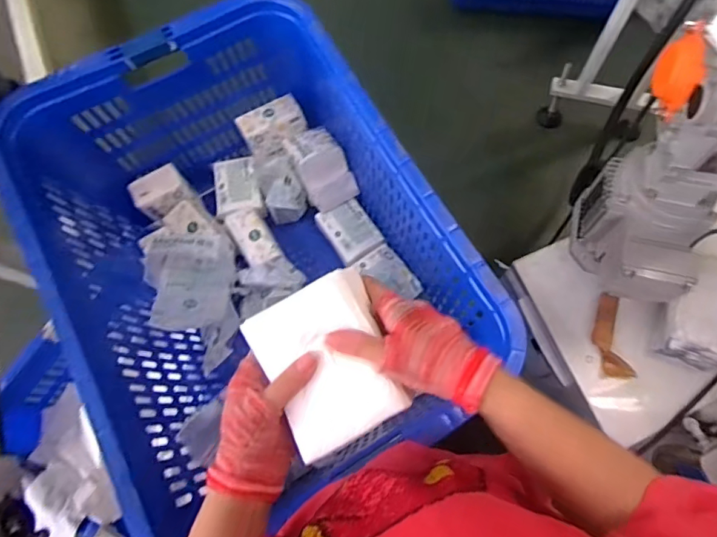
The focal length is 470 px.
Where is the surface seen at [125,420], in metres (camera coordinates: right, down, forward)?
(-0.276, 0.181, 0.629)

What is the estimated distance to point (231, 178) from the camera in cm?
100.6

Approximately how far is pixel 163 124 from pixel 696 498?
0.92 m

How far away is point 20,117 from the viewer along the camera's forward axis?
730mm

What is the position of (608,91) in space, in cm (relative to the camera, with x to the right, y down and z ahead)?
(69.9, -49.7, 121.7)

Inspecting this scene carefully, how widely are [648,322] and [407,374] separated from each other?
1.902ft

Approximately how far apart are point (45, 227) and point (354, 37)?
176.8 centimetres

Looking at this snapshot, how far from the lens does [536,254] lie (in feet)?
2.58

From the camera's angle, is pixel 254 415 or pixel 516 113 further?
pixel 516 113

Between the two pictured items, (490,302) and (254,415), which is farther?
(490,302)

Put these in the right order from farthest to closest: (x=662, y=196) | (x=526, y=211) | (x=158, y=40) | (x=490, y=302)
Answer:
(x=526, y=211) → (x=158, y=40) → (x=490, y=302) → (x=662, y=196)

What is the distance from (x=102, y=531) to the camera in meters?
0.92

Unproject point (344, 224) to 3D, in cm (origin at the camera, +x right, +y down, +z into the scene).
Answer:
(-2.2, -9.1, 95.7)

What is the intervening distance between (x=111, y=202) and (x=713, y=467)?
3.456ft

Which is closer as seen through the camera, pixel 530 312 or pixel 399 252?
pixel 530 312

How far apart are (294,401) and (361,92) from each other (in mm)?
475

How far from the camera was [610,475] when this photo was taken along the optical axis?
31.5 cm

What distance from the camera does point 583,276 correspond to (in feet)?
2.39

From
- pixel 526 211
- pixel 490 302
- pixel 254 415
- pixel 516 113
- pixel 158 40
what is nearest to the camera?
pixel 254 415

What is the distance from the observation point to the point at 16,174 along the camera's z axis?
0.78 meters

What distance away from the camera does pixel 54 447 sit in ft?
3.40

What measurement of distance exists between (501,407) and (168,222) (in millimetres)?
808

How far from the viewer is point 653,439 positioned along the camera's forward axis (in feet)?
2.25
